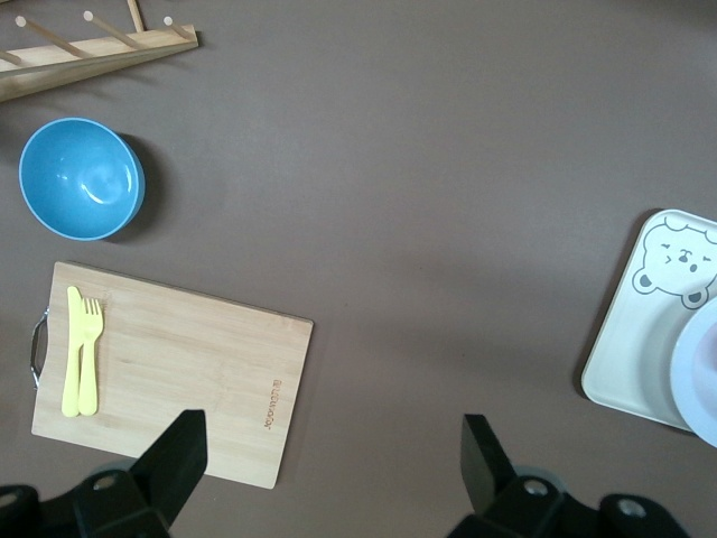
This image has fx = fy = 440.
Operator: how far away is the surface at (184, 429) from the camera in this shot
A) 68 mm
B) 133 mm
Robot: B
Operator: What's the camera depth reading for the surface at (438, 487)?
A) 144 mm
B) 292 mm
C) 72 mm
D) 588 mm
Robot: D
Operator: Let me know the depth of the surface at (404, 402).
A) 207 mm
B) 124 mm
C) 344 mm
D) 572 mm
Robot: D
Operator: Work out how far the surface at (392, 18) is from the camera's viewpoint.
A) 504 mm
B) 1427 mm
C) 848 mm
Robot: A
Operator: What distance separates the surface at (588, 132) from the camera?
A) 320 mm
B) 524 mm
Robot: B
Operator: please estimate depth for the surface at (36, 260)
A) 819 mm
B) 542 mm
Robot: B
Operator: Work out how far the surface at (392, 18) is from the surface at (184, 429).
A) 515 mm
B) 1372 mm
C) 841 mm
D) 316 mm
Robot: A
